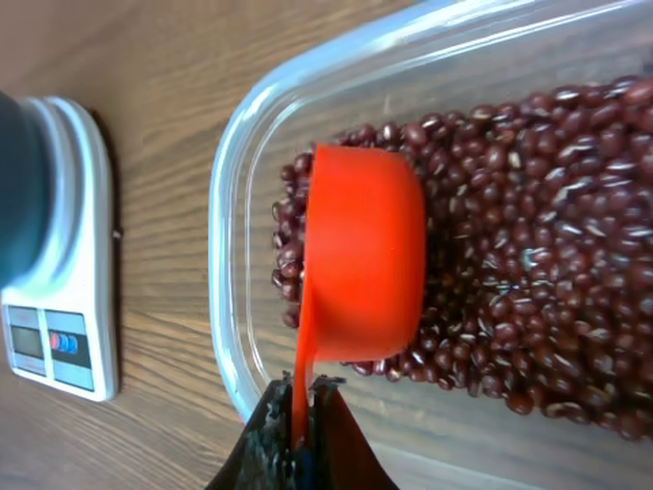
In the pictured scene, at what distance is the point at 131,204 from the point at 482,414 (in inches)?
9.98

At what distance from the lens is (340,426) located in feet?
0.233

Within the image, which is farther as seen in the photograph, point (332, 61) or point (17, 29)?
point (17, 29)

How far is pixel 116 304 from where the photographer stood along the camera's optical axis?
0.310 metres

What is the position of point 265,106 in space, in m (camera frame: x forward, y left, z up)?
(0.132, 0.018, 0.042)

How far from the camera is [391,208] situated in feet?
0.344

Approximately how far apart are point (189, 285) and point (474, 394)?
0.589 feet

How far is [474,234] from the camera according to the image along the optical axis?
0.442ft

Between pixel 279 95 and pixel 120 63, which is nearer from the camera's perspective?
pixel 279 95

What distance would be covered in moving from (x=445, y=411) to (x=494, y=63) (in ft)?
0.434

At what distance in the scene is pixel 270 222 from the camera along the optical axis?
0.499 feet

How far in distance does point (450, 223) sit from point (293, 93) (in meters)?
0.062

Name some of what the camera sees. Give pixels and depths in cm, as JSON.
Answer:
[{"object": "scoop", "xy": [357, 259], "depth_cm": 10.1}]

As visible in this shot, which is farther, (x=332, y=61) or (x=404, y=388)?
(x=404, y=388)

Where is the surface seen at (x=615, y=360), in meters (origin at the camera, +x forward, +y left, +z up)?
(0.116, -0.075, -0.030)

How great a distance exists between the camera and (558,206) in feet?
0.402

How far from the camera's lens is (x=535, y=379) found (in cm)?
13.0

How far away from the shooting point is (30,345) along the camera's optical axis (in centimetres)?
35.0
